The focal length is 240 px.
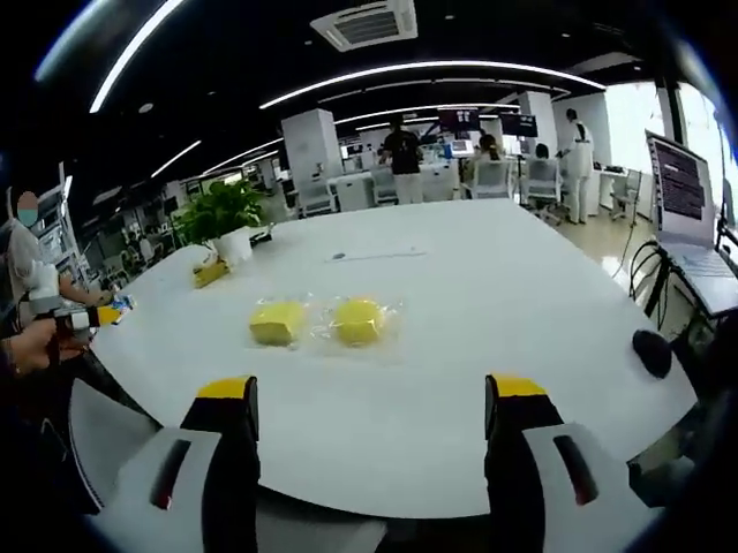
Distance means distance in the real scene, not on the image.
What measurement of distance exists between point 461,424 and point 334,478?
14.8cm

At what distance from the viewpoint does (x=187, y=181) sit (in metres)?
4.71

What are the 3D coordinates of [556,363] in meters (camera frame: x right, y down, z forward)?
(0.252, 0.124, 0.241)

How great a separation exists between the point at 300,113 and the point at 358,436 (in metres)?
6.31

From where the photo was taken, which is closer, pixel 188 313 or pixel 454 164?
pixel 188 313

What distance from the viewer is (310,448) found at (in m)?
0.22

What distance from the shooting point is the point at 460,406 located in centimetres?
23.8

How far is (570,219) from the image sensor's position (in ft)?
8.43

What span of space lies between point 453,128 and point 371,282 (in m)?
3.31

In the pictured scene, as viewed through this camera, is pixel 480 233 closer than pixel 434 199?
Yes

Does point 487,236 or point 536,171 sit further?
point 536,171

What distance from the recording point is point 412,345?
0.35 metres

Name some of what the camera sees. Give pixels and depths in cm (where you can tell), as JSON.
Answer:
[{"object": "dark mouse", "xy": [652, 353]}, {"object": "square block", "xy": [278, 323], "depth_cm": 38.8}, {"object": "round block", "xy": [359, 320], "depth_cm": 36.6}]

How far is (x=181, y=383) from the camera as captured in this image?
1.035ft

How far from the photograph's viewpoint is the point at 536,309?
0.35 m

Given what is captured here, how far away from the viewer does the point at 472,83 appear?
422.1 cm

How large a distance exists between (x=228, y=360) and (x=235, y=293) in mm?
296

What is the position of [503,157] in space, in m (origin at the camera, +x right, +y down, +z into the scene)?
(1.481, -1.286, 2.203)
